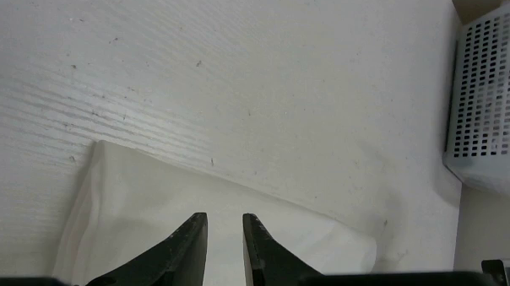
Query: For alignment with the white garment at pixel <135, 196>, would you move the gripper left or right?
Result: Left
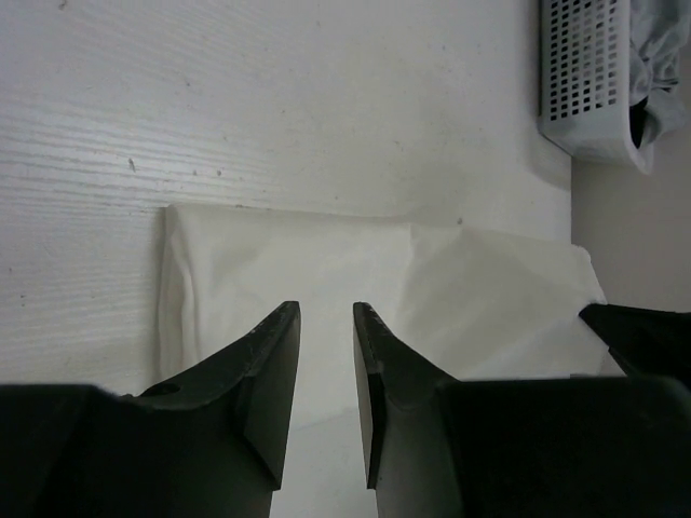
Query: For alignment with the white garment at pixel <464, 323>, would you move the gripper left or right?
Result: Right
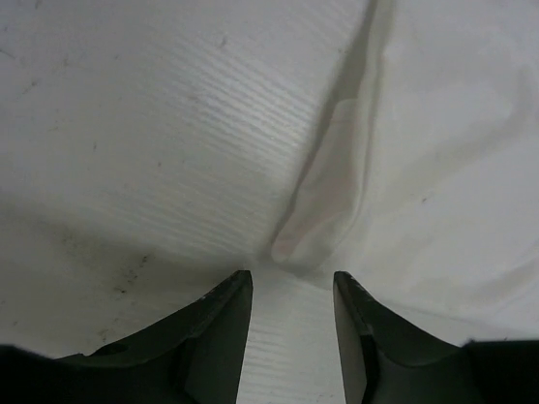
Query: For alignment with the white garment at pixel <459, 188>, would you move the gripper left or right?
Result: Right
